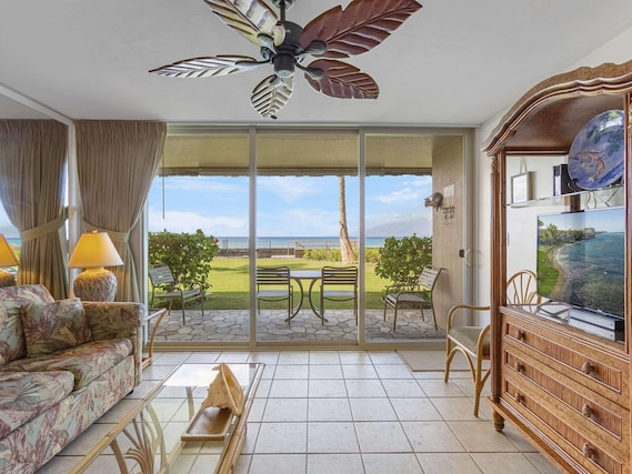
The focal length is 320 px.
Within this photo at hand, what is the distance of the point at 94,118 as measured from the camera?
3297 millimetres

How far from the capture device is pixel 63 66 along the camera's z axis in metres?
2.28

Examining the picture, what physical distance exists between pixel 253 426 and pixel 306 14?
2.55 m

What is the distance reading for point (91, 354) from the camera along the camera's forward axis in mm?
2145

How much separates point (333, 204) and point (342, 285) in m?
1.06

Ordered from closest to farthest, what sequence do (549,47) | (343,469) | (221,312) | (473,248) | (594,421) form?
(594,421)
(343,469)
(549,47)
(473,248)
(221,312)

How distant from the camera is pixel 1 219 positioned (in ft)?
8.92

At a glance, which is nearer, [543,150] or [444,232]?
[543,150]

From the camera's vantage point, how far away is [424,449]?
1.90 m

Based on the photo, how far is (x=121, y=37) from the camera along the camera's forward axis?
6.39 ft

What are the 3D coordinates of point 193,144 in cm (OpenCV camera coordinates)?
(-143, -108, 370)

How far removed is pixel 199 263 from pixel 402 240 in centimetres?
253

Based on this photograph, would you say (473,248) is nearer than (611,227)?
No

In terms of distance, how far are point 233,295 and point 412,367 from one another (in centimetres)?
246

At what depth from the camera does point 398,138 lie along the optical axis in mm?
3661

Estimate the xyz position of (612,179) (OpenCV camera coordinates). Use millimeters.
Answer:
(1451, -282, 1547)

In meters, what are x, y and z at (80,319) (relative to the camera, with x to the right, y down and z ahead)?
(-1.79, 0.63, 2.41)

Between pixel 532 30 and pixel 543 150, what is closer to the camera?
pixel 532 30

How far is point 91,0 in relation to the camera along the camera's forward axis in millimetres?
1647

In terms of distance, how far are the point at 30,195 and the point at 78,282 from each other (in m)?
1.04

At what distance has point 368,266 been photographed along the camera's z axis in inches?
142

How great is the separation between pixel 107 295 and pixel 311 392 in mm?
1995

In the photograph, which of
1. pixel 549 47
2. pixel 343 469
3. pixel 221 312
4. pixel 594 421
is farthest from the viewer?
pixel 221 312
